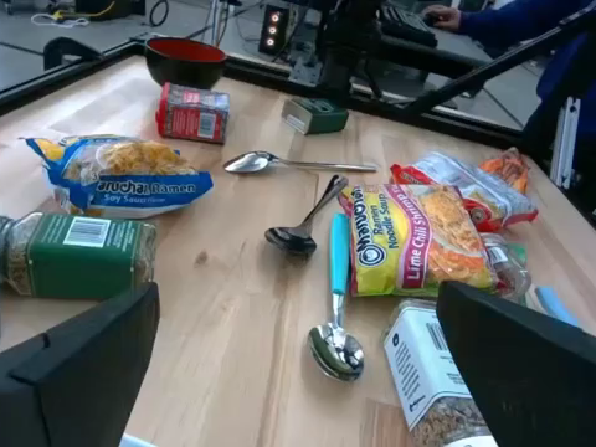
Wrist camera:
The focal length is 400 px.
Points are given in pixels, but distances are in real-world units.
**How far would I have to move to get from point [81, 185] to point [204, 402] in a straight line? Round it.**
7 in

**depth of point [296, 255]
Round it.**
14 in

**What margin of depth does point [184, 225] have over point [103, 339]? Round it.**
11 in

**What's the straight distance from point [323, 183] over to point [1, 181]? Round it.**
13 in

**Point [323, 183] further away than point [81, 185]? Write 1 for yes and 0 for no.**
1

**What is the distance between the camera and point [204, 402]? Round it.**
9 in

**Determine whether point [1, 181] is located at a distance greater than 8.4 in from the camera. Write 1 for yes and 0 for no.**
1

